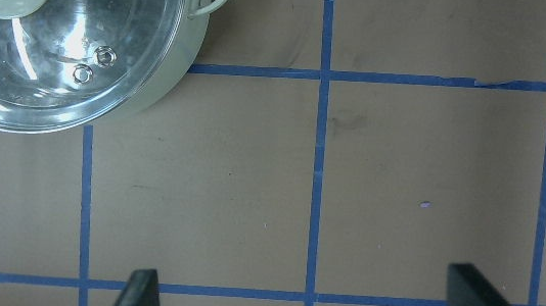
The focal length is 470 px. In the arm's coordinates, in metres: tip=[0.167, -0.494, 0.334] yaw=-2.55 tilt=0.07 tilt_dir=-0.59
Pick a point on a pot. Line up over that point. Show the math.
Pot: pixel (74, 2)
Spot straight below the gripper: (286, 149)
Gap right in the picture ≈ -0.162 m
Gap up in the picture ≈ 0.133 m
Picture right, in the arm's axes = (cos(yaw), sin(yaw)) = (cos(-2.55), sin(-2.55)) = (-0.830, -0.558)
Picture up, in the arm's axes = (-sin(yaw), cos(yaw)) = (0.558, -0.830)
Move = gap right × picture right + gap up × picture up = -0.162 × (-0.830, -0.558) + 0.133 × (0.558, -0.830) = (0.209, -0.020) m
Target = tip + move = (0.167, -0.494) + (0.209, -0.020) = (0.376, -0.514) m
Distance to move = √(0.209² + (-0.020)²) = 0.210 m
Lined up already (within 0.02 m)? 0.210 ≥ 0.02, so no
